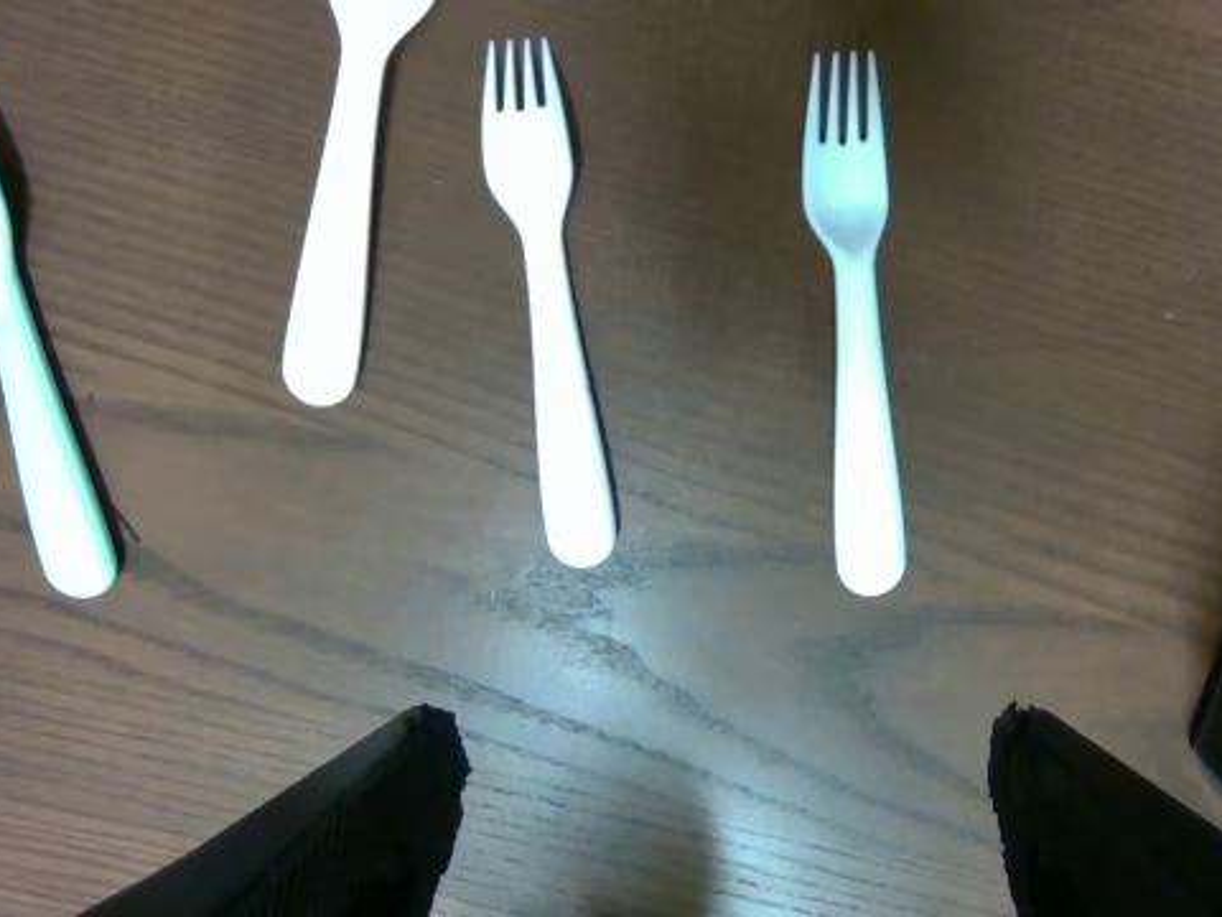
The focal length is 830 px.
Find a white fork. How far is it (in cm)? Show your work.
Location: (846, 161)
Opposite edges: (838, 57), (865, 594)
Apparent size = √((865 − 838)² + (594 − 57)²) = 538 px
Physical size ≈ 16.4 cm
Depth = focal length × physical size ÷ apparent size = 830 × 16.4 ÷ 538 = 25.3 cm
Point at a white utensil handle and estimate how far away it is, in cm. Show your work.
Location: (869, 510)
Opposite edges: (870, 266), (870, 594)
Apparent size = 594 − 266 = 328 px
Physical size ≈ 10.3 cm
Depth = focal length × physical size ÷ apparent size = 830 × 10.3 ÷ 328 = 26.1 cm
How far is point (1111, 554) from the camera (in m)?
0.266
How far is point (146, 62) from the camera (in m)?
0.242
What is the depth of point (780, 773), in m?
0.275
